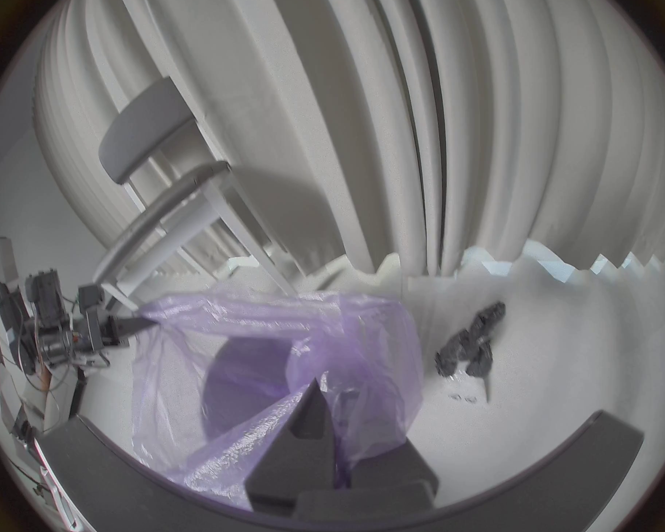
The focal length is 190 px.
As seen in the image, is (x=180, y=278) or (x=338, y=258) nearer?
(x=338, y=258)

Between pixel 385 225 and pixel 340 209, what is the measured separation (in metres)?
0.136

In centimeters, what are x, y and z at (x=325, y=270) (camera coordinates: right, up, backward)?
(-2.5, -1.4, -64.1)

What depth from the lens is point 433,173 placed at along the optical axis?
266mm

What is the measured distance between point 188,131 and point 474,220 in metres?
0.910

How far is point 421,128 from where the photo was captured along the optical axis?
0.733ft

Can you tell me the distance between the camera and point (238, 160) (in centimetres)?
35.2

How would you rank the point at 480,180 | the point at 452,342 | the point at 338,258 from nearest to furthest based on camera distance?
the point at 452,342
the point at 480,180
the point at 338,258

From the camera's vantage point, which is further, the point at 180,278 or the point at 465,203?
the point at 180,278

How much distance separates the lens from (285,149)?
37.7cm

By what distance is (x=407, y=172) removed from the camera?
28.2 cm

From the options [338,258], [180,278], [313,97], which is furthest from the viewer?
[180,278]

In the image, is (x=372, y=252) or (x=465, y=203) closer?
(x=465, y=203)

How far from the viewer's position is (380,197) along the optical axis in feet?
1.369

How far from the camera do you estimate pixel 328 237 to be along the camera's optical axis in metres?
0.558

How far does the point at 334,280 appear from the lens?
596mm

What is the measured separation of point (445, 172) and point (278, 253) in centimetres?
69.7

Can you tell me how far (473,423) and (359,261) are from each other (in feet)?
1.508

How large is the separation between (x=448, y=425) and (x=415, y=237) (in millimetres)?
387

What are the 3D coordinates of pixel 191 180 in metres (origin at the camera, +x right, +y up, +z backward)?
(-0.234, 0.142, -0.255)

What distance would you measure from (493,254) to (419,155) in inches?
13.90

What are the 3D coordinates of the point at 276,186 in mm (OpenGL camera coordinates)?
(-133, 188, -418)

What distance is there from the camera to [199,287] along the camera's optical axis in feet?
2.976
